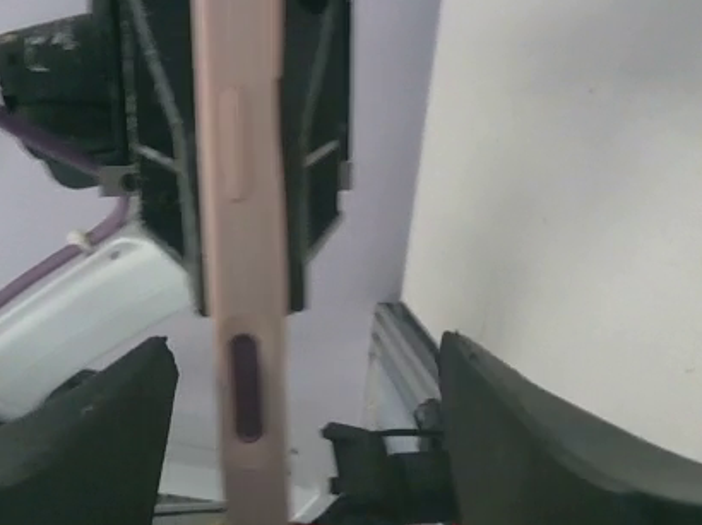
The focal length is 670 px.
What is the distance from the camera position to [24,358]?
0.349 meters

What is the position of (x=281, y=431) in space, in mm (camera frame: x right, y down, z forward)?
(-12, 29, 113)

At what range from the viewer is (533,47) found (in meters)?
0.510

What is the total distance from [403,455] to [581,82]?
1.113ft

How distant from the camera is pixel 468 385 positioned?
125 millimetres

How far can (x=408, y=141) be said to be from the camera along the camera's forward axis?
81.9cm

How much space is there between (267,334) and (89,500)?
3.7cm

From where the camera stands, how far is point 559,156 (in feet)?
1.554

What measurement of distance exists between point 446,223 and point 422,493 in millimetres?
261

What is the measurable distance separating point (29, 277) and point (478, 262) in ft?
1.225

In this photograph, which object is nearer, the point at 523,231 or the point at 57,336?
the point at 57,336

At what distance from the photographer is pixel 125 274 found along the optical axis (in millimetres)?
329

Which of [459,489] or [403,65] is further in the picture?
[403,65]

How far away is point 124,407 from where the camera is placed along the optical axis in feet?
0.352

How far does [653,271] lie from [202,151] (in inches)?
13.28

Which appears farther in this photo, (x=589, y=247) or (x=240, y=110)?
(x=589, y=247)

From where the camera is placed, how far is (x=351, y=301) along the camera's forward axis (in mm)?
880

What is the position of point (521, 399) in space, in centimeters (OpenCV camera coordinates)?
(2.6, 2.1, 10.4)

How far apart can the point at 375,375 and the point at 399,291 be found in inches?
4.53

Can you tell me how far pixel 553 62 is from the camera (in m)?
0.483

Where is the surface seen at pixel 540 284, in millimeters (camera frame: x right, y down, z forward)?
(138, 16, 497)

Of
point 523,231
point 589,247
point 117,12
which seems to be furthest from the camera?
point 523,231

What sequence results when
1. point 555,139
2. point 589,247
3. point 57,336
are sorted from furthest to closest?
point 555,139 → point 589,247 → point 57,336
